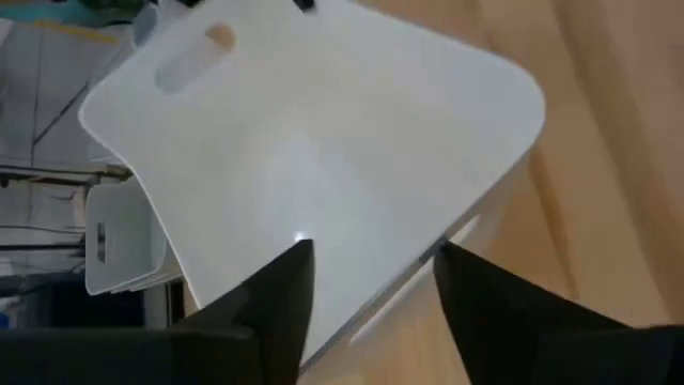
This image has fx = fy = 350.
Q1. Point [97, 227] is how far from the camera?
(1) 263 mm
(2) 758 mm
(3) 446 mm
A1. (3) 446 mm

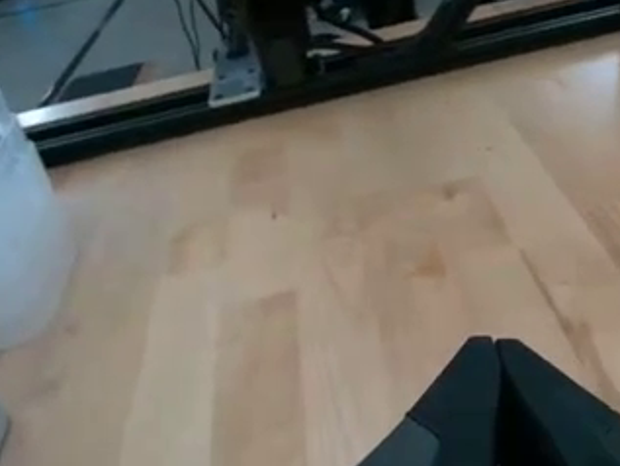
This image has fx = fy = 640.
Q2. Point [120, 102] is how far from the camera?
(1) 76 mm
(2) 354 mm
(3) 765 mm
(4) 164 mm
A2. (3) 765 mm

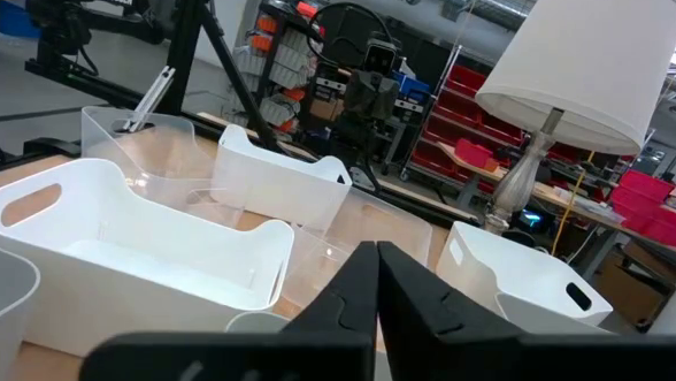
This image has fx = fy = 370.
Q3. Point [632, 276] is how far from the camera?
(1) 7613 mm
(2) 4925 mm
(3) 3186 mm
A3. (3) 3186 mm

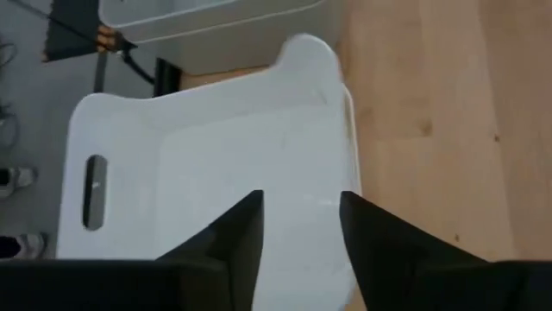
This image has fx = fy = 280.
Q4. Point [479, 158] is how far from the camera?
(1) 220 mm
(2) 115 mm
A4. (1) 220 mm

